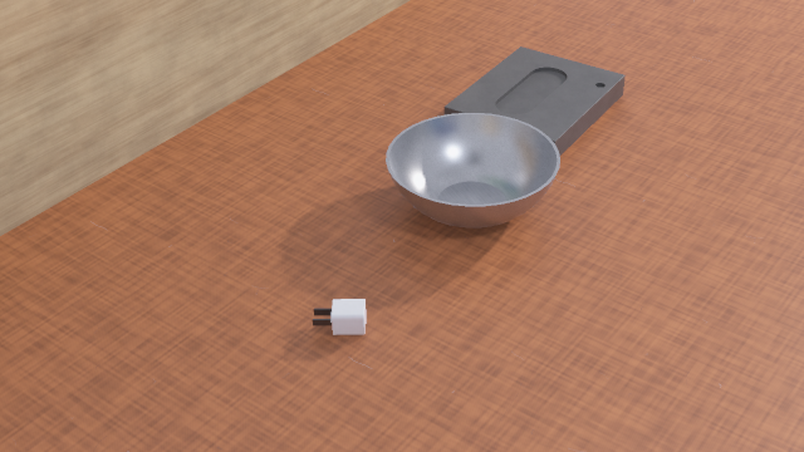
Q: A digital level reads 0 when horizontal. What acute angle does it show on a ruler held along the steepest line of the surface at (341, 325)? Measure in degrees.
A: 89
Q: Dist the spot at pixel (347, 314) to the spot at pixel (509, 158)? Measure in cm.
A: 27.0
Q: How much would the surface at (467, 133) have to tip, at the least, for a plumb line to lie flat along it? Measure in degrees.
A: 27
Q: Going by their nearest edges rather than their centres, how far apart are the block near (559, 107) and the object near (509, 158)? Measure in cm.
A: 3.3
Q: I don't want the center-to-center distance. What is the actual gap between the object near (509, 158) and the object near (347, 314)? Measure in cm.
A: 11.2
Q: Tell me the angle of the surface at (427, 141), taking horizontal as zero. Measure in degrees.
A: 63
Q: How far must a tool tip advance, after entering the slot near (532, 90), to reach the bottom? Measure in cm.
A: 0.4
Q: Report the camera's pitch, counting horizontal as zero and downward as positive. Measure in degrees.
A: 36
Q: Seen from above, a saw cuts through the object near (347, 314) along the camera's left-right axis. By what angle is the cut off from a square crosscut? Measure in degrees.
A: 89
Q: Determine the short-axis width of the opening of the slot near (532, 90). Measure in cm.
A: 4.1
